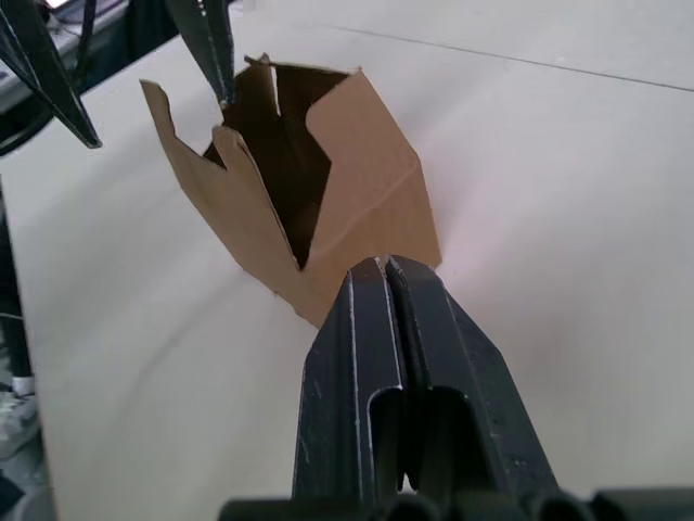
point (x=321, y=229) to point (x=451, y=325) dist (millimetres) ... 90
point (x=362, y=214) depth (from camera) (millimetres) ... 159
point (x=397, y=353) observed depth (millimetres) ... 64
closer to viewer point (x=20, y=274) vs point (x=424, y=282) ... point (x=424, y=282)
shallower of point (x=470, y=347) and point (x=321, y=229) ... point (x=470, y=347)
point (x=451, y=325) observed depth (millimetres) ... 68
